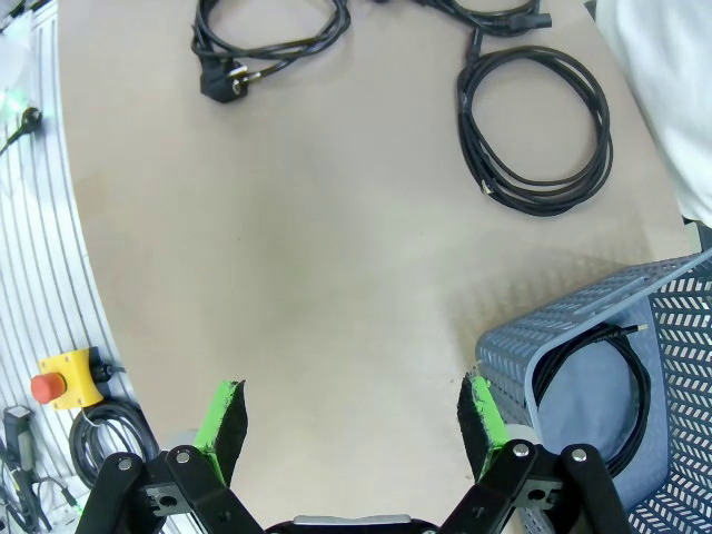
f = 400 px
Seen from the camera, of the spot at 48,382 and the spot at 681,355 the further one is the spot at 48,382.
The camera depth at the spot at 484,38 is 34 cm.
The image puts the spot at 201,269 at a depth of 33 cm.
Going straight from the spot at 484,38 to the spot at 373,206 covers 21 cm.
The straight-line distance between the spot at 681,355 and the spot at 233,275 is 44 cm.
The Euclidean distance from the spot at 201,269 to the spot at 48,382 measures 28 cm.
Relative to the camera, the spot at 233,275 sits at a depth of 33 cm.
